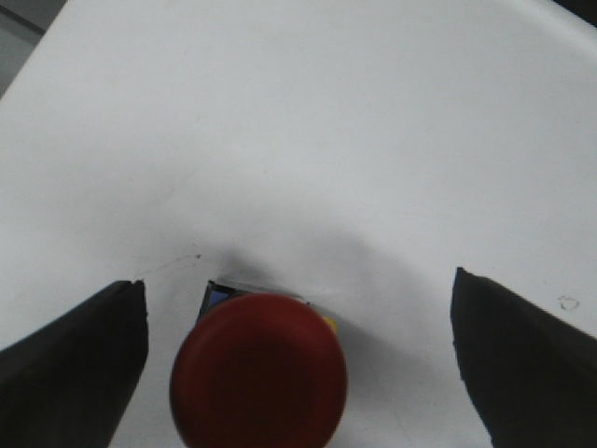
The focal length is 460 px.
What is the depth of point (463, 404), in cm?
18.0
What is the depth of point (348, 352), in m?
0.176
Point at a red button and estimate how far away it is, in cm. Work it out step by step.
Position in the image: (259, 369)
Endpoints: (173, 370), (345, 370)
Size in pixels = 345 − 173 = 172 px
Real size ≈ 3.8 cm
Depth = focal length × real size ÷ size in pixels = 460 × 3.8 ÷ 172 = 10.2 cm
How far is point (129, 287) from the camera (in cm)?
9.8
